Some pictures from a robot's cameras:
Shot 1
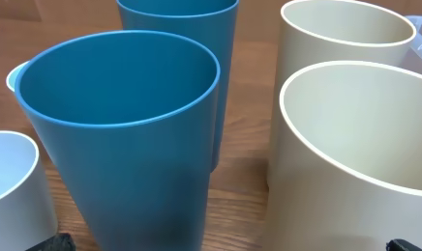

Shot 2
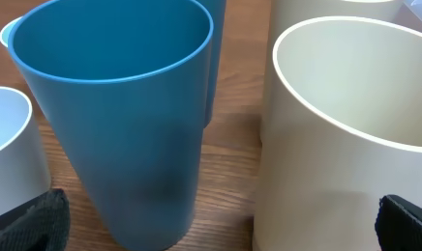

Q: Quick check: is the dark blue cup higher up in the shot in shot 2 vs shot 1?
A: yes
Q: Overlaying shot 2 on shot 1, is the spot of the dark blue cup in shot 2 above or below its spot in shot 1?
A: above
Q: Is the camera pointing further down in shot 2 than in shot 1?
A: yes
